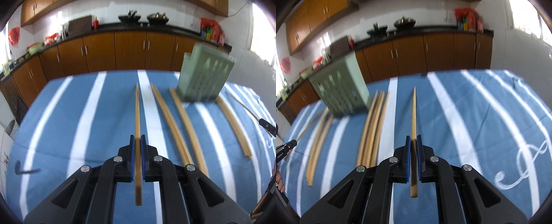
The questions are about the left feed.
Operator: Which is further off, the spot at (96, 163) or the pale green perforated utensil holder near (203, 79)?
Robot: the pale green perforated utensil holder near (203, 79)
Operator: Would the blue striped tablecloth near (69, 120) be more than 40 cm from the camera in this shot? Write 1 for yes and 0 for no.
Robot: 0
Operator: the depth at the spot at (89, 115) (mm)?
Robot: 207 mm
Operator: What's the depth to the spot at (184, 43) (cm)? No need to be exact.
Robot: 111 cm
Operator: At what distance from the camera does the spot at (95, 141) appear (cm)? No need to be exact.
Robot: 17 cm
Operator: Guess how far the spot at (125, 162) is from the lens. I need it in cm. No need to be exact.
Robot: 7 cm
